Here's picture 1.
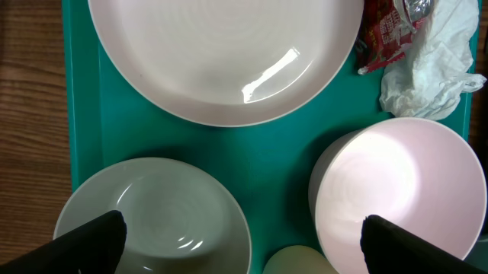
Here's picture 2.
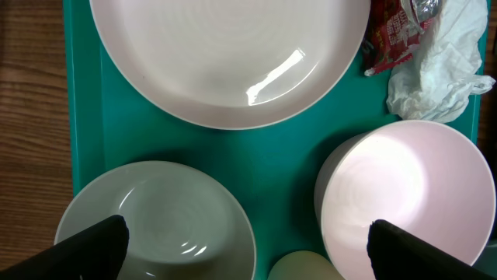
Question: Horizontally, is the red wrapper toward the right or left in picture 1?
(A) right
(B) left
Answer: (A)

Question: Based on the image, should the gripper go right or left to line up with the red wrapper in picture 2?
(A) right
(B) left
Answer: (A)

